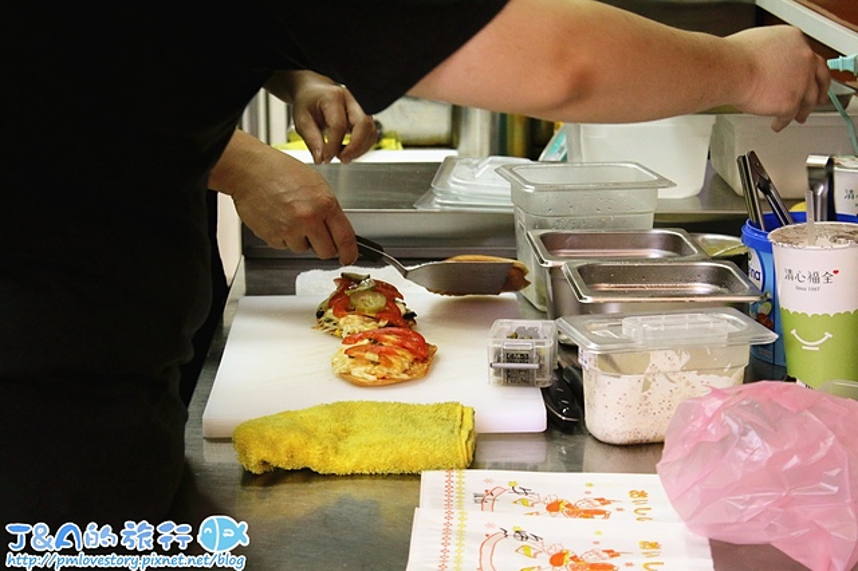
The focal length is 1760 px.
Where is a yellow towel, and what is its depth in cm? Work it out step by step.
Location: (358, 438)
Edge pixels: (235, 444), (473, 433)
Apparent size = √((473 − 235)² + (444 − 433)²) = 238 px
Real size ≈ 19.8 cm
Depth = focal length × real size ÷ apparent size = 1760 × 19.8 ÷ 238 = 146.4 cm
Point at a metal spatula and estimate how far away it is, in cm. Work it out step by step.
Location: (445, 272)
Edge pixels: (361, 254), (503, 283)
Apparent size = √((503 − 361)² + (283 − 254)²) = 145 px
Real size ≈ 15.3 cm
Depth = focal length × real size ÷ apparent size = 1760 × 15.3 ÷ 145 = 185.7 cm
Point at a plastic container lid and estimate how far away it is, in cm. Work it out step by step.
Location: (664, 329)
Edge pixels: (562, 331), (776, 334)
Apparent size = √((776 − 562)² + (334 − 331)²) = 214 px
Real size ≈ 18.3 cm
Depth = focal length × real size ÷ apparent size = 1760 × 18.3 ÷ 214 = 150.5 cm
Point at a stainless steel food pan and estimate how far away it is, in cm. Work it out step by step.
Location: (656, 287)
Edge pixels: (570, 287), (752, 284)
Apparent size = √((752 − 570)² + (287 − 284)²) = 182 px
Real size ≈ 17.5 cm
Depth = focal length × real size ÷ apparent size = 1760 × 17.5 ÷ 182 = 169.2 cm
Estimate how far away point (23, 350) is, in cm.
125.2
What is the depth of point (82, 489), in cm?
128.1
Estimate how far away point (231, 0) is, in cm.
119.2
